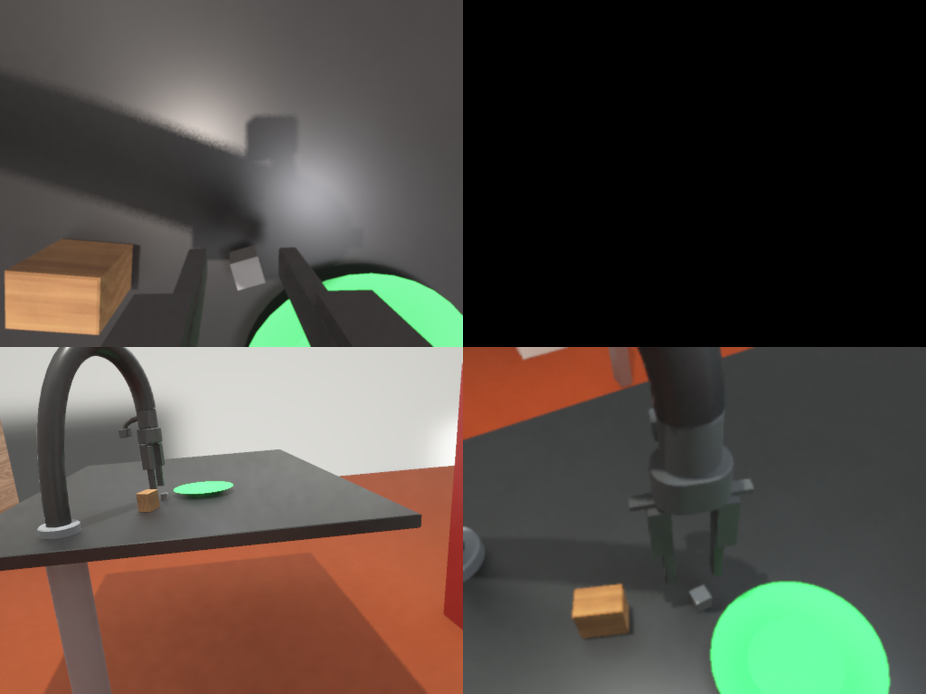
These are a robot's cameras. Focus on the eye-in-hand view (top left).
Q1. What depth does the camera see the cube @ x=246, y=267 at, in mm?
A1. 170 millimeters.

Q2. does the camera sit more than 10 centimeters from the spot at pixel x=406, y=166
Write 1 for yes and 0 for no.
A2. 1

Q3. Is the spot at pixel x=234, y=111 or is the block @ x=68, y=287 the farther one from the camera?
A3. The spot at pixel x=234, y=111.

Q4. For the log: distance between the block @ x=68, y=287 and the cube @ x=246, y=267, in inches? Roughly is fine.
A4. 4 inches.

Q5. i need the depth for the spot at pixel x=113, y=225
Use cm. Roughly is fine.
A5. 19 centimeters.

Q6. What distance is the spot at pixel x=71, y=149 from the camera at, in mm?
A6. 179 millimeters.

